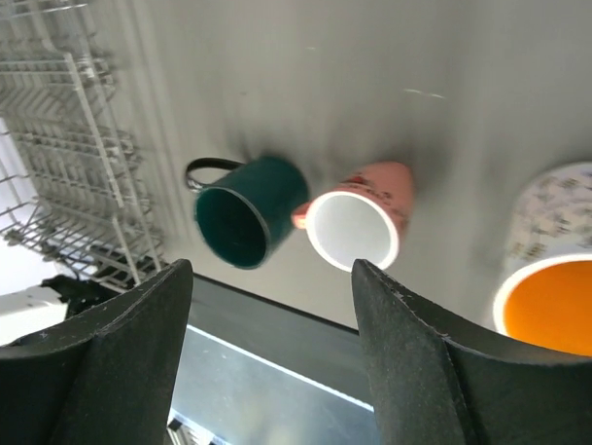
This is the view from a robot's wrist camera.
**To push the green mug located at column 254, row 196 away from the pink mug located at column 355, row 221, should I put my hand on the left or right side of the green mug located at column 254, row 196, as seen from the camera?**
right

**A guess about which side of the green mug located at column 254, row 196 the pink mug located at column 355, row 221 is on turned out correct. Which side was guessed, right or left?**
right

